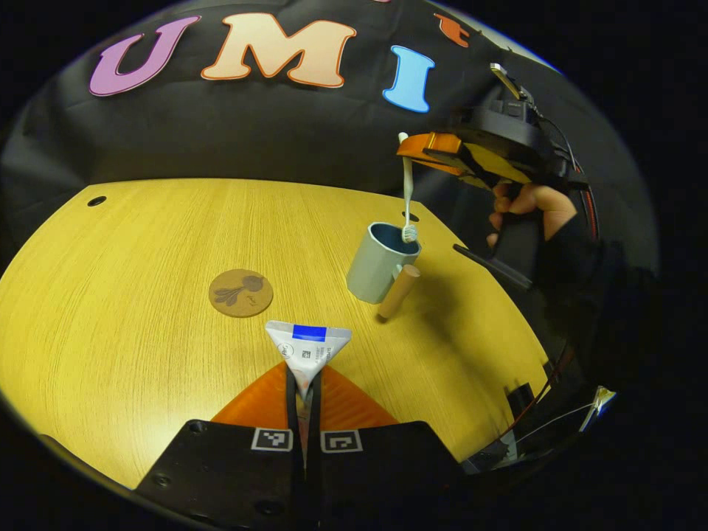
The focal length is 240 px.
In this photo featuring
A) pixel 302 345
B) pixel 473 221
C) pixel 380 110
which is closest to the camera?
pixel 302 345

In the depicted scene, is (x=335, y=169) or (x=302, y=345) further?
(x=335, y=169)

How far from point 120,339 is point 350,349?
264 mm

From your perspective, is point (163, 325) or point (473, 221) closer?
point (163, 325)

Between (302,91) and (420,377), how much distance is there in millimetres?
670

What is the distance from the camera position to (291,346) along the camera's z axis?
0.407 ft

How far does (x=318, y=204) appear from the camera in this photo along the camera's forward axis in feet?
1.718

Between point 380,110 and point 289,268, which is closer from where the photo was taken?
point 289,268

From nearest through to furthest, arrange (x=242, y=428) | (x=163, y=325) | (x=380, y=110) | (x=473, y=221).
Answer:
(x=242, y=428), (x=163, y=325), (x=380, y=110), (x=473, y=221)

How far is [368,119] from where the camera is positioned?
1.720 feet

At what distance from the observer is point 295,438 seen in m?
0.061

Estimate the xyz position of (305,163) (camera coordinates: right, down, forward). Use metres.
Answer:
(-0.116, -0.309, 0.565)

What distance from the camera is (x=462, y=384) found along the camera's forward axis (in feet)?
0.871

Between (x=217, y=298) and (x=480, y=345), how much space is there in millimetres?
399

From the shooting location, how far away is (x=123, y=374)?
120mm

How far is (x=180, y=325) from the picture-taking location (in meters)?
0.194

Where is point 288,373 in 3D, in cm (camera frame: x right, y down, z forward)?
(-3.3, 6.8, 11.3)

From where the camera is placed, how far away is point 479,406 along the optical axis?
0.788 feet

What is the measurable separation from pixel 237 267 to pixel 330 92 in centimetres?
52.2

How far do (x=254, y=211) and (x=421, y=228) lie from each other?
0.420 metres

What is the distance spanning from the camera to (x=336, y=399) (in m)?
0.097

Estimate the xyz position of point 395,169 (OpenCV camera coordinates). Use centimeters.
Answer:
(14.3, -33.9, 68.3)

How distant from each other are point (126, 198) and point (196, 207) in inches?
8.37
